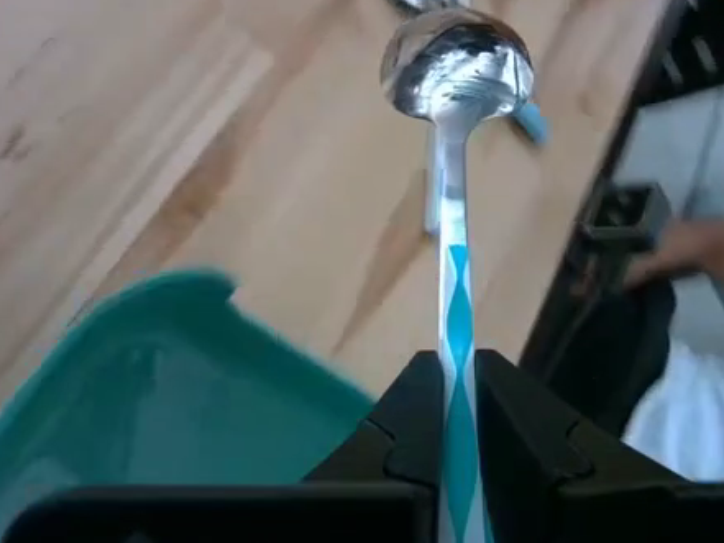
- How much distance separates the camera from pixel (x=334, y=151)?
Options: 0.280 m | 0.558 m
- 0.280 m
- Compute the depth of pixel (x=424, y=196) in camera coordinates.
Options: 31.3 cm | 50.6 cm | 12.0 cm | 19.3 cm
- 31.3 cm
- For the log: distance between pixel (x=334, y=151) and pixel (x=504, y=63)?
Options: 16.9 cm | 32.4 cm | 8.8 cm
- 16.9 cm
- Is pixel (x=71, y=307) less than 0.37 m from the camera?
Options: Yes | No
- Yes
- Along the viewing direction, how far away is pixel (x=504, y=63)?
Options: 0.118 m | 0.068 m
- 0.118 m
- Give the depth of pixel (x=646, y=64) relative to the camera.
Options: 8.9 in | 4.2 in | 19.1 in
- 19.1 in
